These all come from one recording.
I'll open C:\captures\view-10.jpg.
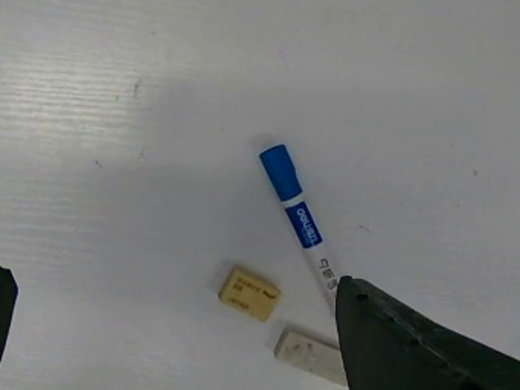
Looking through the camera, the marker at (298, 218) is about 36.1 centimetres away.
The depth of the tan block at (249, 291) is 36.3 centimetres.
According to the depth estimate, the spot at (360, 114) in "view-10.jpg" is 37.1 centimetres from the camera.
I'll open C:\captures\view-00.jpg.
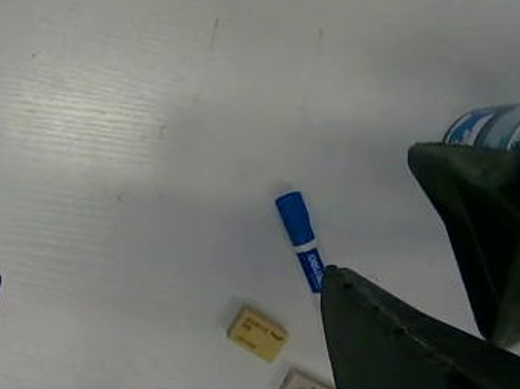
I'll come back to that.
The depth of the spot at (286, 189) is 38.2 centimetres.
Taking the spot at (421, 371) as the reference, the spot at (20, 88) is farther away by 26.1 centimetres.
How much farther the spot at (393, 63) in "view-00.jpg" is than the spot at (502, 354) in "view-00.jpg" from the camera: 29.0 centimetres.
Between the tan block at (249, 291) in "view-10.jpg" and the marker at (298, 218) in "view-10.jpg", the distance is 5.3 centimetres.
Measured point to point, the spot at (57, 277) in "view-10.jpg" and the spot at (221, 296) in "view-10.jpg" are 10.1 centimetres apart.
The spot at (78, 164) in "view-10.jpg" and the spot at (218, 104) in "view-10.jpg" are 9.0 centimetres apart.
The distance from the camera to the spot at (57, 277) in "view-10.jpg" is 35.2 centimetres.
